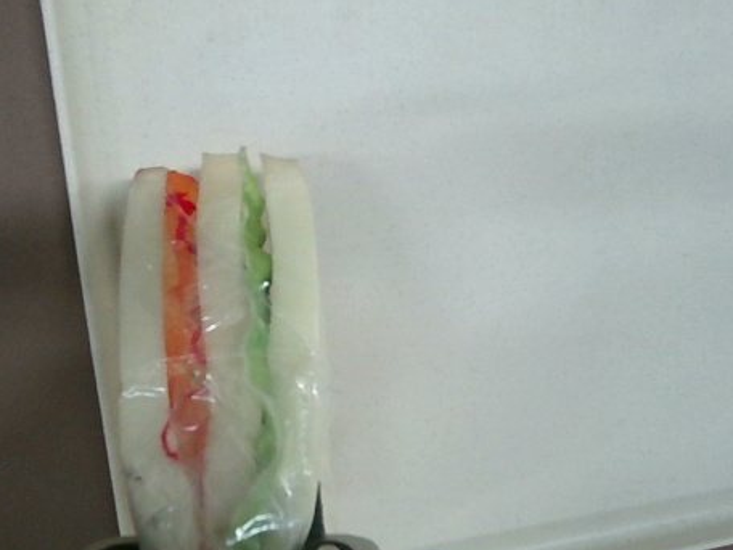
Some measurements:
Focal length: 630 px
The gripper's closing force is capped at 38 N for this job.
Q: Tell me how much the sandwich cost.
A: The photo doesn't show what the sandwich cost, so I can't tell.
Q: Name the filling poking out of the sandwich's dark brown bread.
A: The sandwich's bread is white, not dark brown, and the fillings between its slices look orange-red and leafy green.
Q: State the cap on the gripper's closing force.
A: The closing force is capped at 38 N.
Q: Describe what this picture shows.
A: A plastic-wrapped sandwich with orange-red and green fillings between white layers sits on the left side of a pale tray, with a dark brown surface at the left edge.
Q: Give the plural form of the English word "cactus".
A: The plural of "cactus" is "cacti", though "cactuses" is also accepted.
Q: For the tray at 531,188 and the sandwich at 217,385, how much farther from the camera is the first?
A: 11.0 cm
